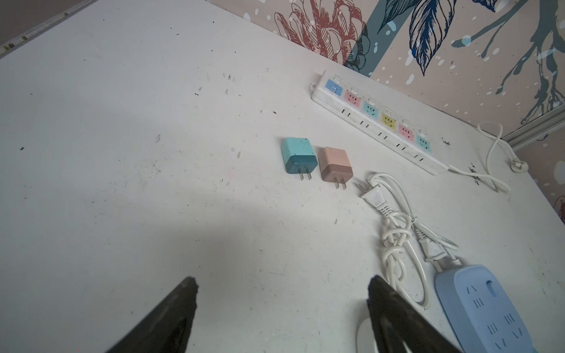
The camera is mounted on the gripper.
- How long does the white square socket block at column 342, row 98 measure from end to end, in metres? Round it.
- ~0.28 m.
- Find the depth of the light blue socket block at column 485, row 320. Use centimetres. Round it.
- ~24 cm.
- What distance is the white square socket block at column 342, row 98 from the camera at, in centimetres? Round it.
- ~38 cm.
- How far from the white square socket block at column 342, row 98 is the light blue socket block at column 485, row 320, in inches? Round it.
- ~14 in.
